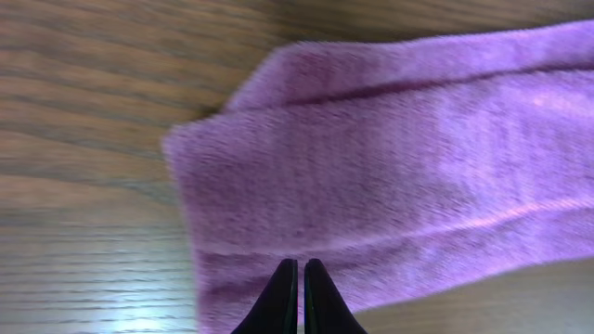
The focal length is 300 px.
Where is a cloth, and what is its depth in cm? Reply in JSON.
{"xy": [391, 160], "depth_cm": 14.7}
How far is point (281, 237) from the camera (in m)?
0.14
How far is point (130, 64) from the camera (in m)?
0.13
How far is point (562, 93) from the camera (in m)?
0.16
